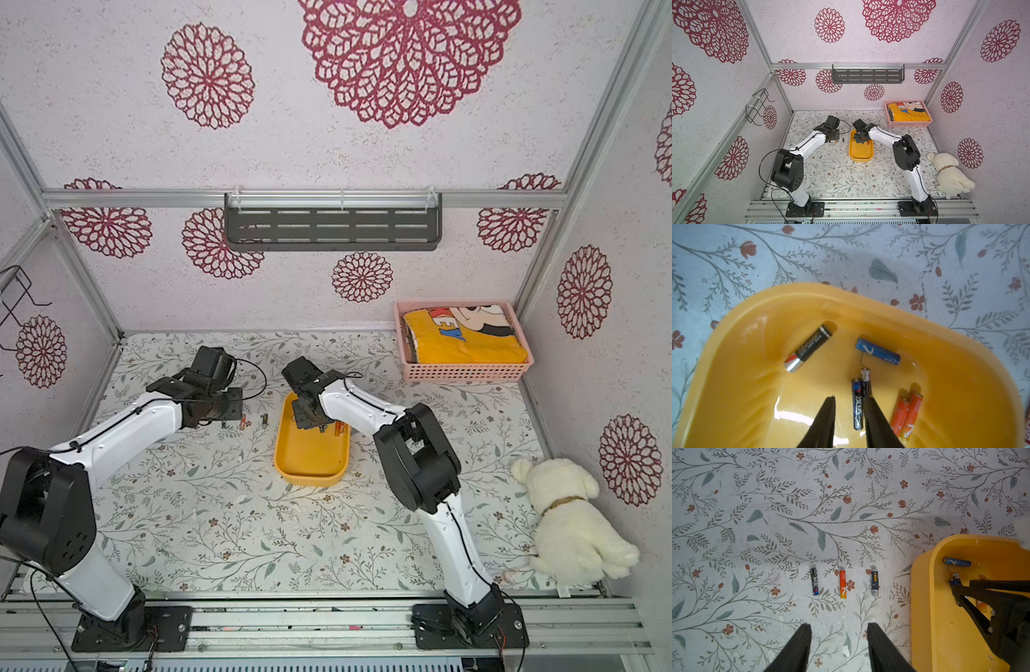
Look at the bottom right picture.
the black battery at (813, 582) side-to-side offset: Left by 4.7 centimeters.
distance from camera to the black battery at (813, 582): 20.6 centimeters.
